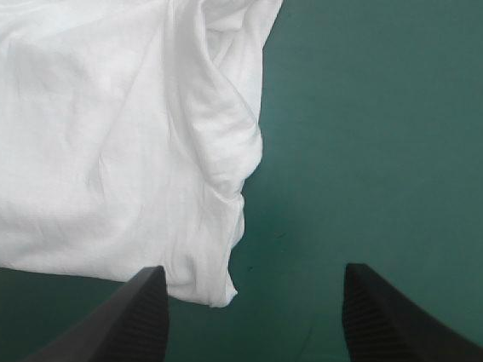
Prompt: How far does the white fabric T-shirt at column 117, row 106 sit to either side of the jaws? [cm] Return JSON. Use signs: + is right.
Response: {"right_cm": -9.1}

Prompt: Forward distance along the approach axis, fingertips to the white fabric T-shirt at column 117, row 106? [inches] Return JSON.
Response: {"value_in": 7.4}

